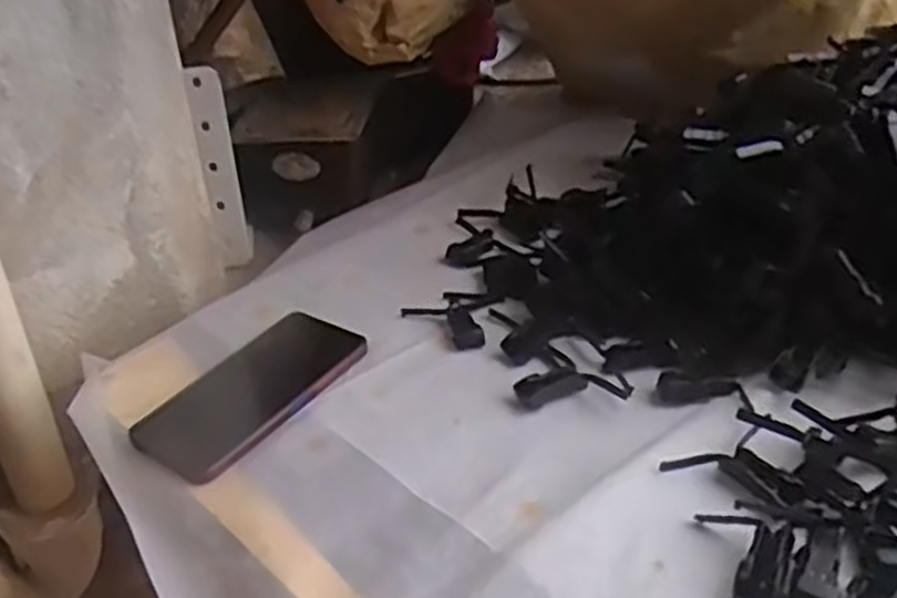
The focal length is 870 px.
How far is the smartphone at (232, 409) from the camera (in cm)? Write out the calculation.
Opposite edges: (156, 462), (342, 327)
Actual size across the line of sight ≈ 16.0 cm
Size in pixels = √((342 − 156)² + (462 − 327)²) = 230 px
Distance from the camera = focal length × actual size / size in pixels = 870 × 16.0 / 230 = 60.5 cm
